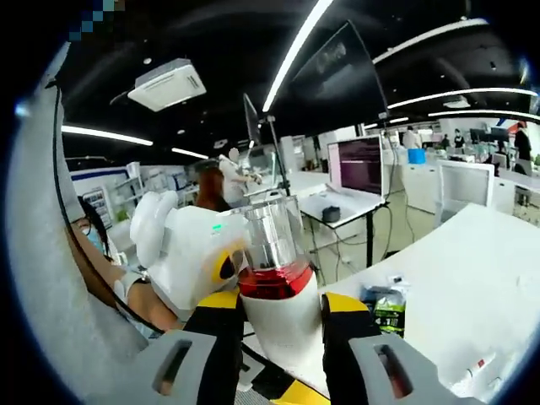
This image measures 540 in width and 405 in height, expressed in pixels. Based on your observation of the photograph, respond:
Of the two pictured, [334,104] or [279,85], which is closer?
[334,104]

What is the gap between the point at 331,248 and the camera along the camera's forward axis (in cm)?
201.6

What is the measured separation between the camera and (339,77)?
17.88 inches

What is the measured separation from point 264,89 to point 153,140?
9.560 feet

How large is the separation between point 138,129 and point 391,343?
167.41 inches

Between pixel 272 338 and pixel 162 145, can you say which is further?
pixel 162 145

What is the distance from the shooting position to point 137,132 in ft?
8.52

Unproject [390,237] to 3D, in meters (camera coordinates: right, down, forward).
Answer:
(1.306, 0.308, 1.843)

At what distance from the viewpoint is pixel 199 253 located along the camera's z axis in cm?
8.6

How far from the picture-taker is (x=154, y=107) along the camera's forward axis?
180.2cm

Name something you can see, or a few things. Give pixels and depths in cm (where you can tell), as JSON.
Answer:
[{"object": "monitor", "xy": [359, 164], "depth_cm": 64.1}, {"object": "green-and-black pouch", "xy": [390, 310], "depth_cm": 28.6}, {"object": "white bottle", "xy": [274, 291], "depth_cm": 7.6}, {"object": "white table", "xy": [456, 270]}]

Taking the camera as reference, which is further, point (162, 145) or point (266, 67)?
point (162, 145)

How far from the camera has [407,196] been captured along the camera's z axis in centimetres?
236.6

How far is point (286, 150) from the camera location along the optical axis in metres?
5.05

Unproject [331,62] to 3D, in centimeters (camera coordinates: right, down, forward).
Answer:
(17.6, -52.8, 44.6)

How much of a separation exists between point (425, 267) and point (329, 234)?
169.6 cm

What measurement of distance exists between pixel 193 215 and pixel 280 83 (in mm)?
3126

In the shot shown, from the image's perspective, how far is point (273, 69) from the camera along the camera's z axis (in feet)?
7.29
